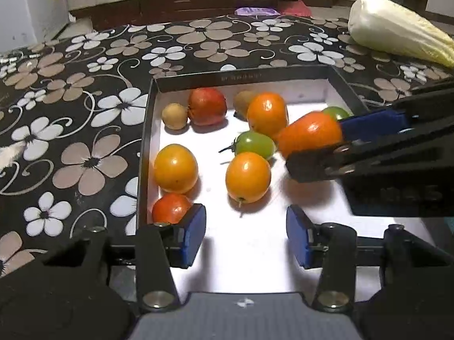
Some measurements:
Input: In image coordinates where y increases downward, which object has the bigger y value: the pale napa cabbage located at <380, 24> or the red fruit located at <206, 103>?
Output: the red fruit
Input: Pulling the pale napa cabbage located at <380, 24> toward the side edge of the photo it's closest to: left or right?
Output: right
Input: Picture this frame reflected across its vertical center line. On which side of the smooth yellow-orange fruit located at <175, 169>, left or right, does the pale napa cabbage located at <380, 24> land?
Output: left
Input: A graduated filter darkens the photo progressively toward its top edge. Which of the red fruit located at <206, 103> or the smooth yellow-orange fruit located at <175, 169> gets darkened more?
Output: the red fruit
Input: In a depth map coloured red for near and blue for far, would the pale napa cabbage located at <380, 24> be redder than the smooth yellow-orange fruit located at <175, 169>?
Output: no
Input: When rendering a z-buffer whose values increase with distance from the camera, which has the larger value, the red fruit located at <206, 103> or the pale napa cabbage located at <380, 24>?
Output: the pale napa cabbage
